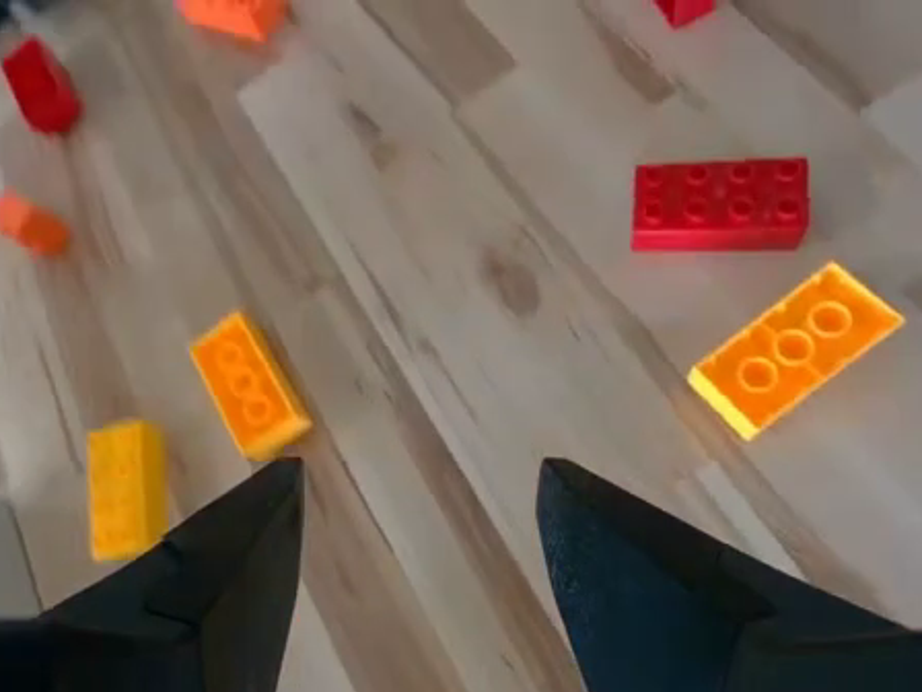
> Give me the side offset to the orange block at (x=25, y=223), measured from the fingertips. (in inches) A rough figure will do.
Left: 8 in.
> Give me the side offset to the yellow-orange block at (x=830, y=320), measured from the fingertips. (in inches) A rough figure will do.
Right: 6 in.
> Give me the side offset to the red block at (x=729, y=206), measured from the fingertips. (in inches) A rough figure will do.
Right: 5 in.
> From the wrist camera's point of view, how high or low is the red block at (x=729, y=206) relative to the gripper's aim, in inches? A rough figure will do.
Up: 1 in.
